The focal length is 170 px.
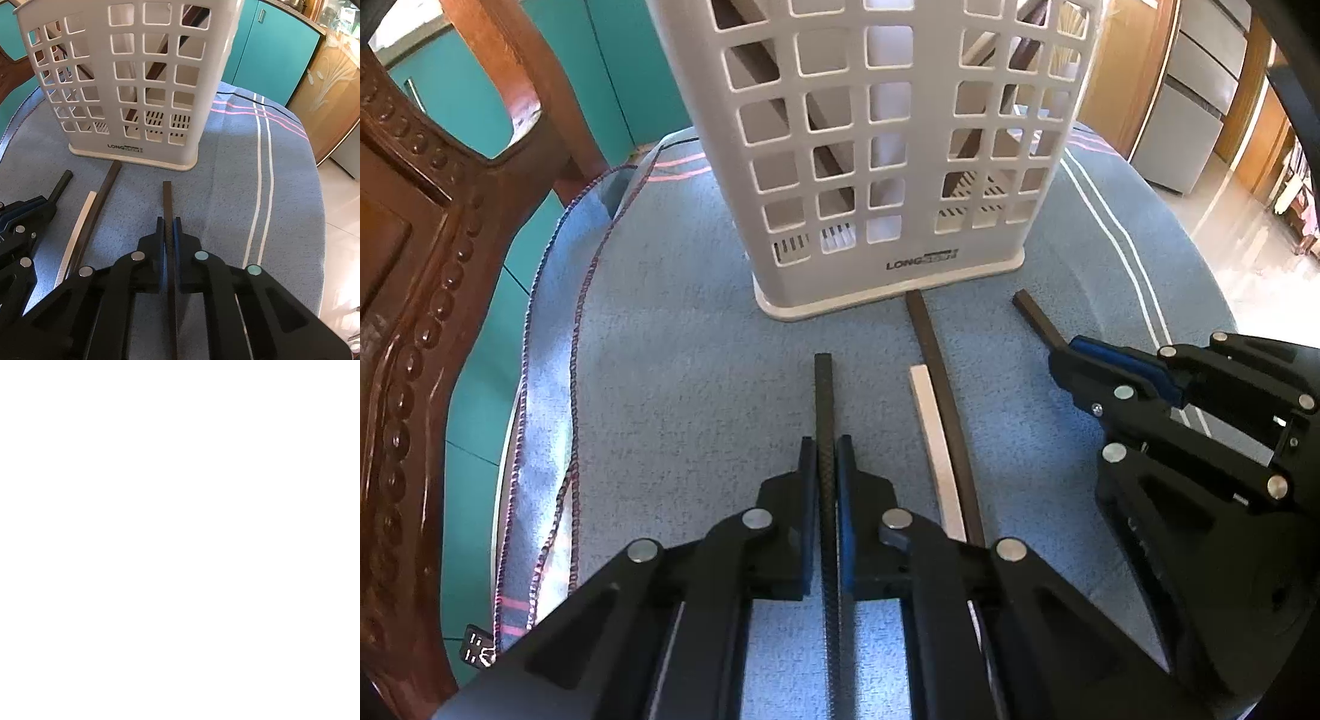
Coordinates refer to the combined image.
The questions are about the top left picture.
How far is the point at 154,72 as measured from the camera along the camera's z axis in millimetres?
82

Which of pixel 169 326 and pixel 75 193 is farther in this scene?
pixel 75 193

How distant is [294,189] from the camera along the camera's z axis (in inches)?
5.89

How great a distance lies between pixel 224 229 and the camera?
0.129 metres

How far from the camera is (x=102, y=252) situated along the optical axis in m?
0.108

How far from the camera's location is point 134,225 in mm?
123

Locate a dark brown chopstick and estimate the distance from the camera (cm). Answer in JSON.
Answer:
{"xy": [167, 196], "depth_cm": 13.3}

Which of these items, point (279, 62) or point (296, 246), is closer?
point (296, 246)

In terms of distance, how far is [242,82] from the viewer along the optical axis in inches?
38.34

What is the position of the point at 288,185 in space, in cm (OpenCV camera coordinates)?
(11.2, 0.6, 15.1)

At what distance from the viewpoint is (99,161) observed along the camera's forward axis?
0.485 feet

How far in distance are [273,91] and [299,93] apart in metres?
0.199

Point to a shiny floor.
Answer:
[352, 221]

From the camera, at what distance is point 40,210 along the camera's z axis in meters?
0.096

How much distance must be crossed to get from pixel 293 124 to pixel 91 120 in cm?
25.6

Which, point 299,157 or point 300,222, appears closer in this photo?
point 300,222

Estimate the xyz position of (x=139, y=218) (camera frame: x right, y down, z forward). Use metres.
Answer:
(-0.030, 0.029, 0.126)

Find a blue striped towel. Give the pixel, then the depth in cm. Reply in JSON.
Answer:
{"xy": [241, 166], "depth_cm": 15.9}

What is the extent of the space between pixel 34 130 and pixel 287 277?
305 mm

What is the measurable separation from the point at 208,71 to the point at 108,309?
0.376 feet
